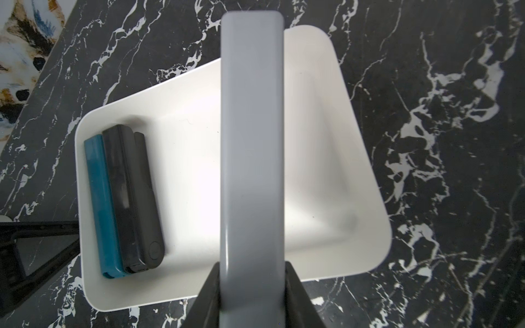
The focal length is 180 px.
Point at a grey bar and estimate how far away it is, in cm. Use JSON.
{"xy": [252, 93], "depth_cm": 7.3}
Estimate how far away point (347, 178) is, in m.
0.171
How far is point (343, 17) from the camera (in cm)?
19.2
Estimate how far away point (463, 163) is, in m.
0.154
